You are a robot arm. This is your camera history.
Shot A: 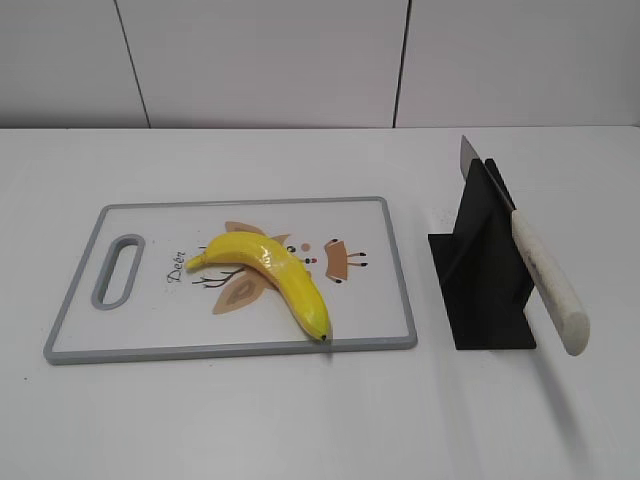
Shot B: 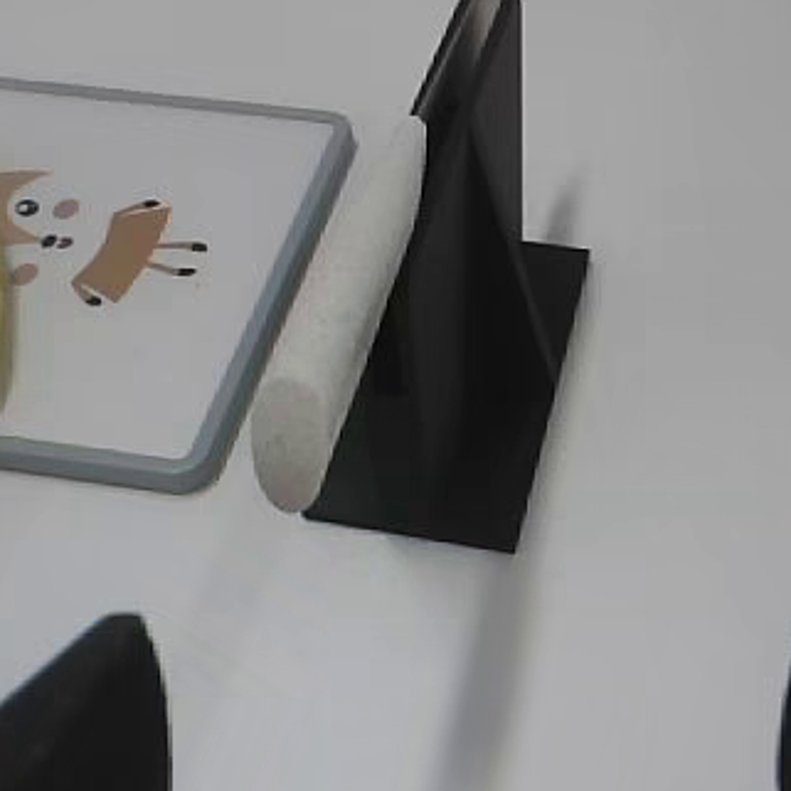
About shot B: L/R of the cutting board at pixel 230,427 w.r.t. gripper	left
